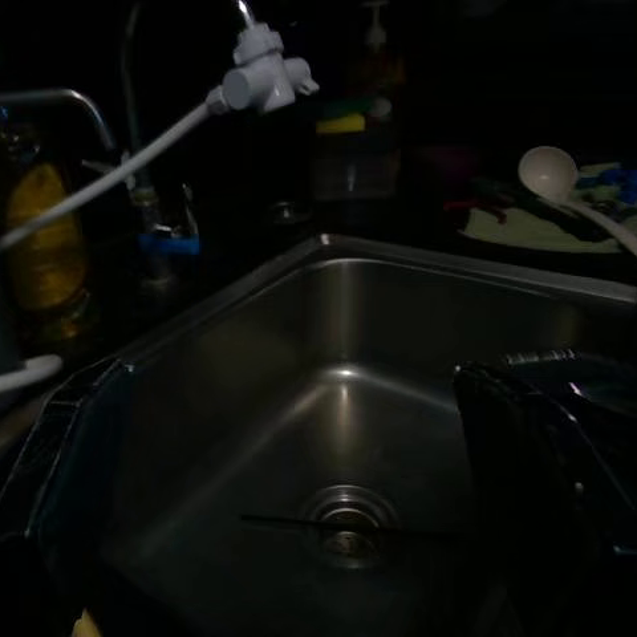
I'd like the distance from the camera to the drain. Measure in centimeters. 60.6 cm
How much jaw opening does the drain require (centimeters)? 10.0 cm
